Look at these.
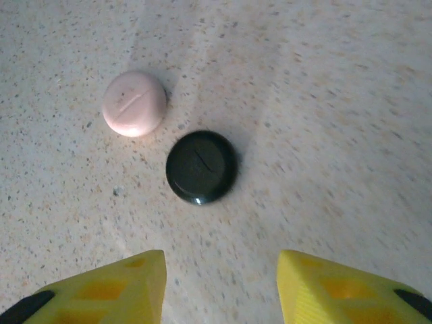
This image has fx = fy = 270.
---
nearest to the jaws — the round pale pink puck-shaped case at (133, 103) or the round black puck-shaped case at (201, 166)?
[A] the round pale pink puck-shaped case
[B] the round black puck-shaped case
[B] the round black puck-shaped case
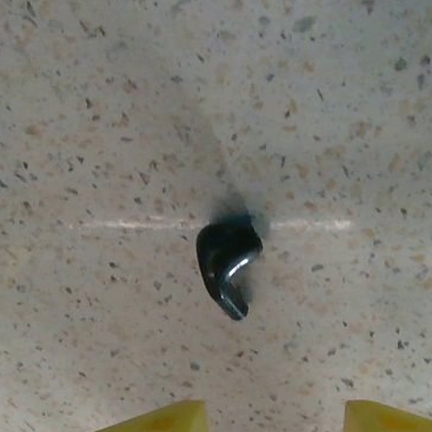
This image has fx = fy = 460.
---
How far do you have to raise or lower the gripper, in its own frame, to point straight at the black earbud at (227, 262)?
up by 20 mm
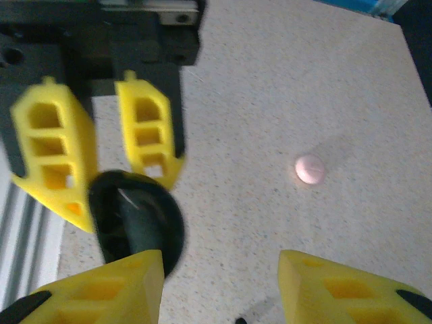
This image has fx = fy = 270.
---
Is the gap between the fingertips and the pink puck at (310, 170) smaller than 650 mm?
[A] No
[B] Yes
[B] Yes
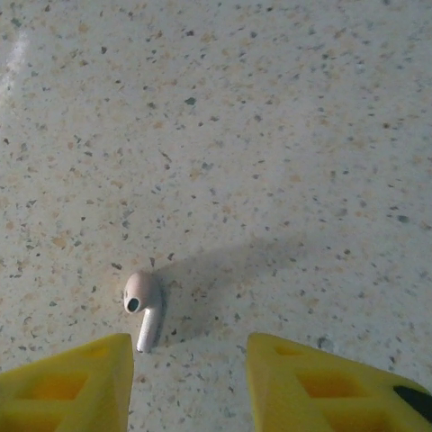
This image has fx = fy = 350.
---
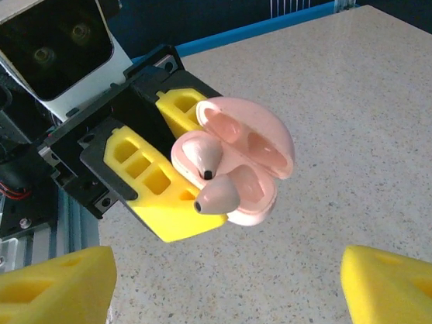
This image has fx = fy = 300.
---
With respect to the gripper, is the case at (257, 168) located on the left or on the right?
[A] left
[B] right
[B] right
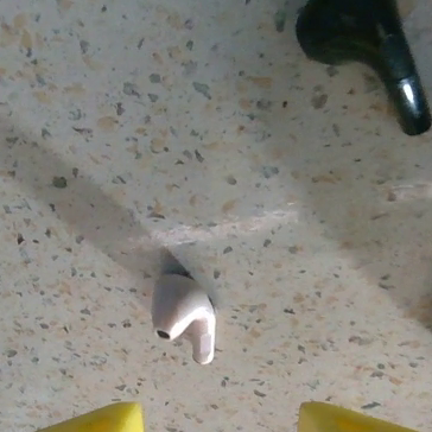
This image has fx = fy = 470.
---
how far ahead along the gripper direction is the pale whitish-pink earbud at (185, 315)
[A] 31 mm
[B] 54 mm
[A] 31 mm
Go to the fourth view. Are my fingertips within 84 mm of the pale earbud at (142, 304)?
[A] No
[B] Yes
[B] Yes
